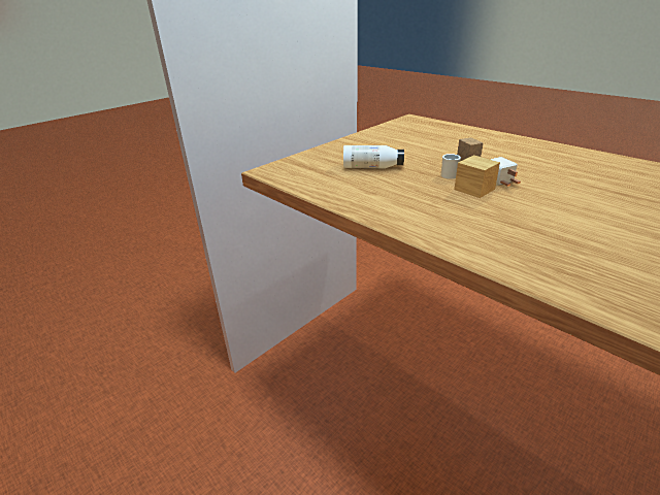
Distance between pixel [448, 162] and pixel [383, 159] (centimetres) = 11.8
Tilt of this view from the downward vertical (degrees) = 58
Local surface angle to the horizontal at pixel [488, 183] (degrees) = 90
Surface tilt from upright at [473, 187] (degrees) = 0
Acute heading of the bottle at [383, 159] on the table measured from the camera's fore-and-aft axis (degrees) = 83
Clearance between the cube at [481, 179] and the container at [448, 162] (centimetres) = 2.5
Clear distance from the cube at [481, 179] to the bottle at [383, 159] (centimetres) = 11.7
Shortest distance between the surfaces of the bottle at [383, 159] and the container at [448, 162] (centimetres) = 6.9
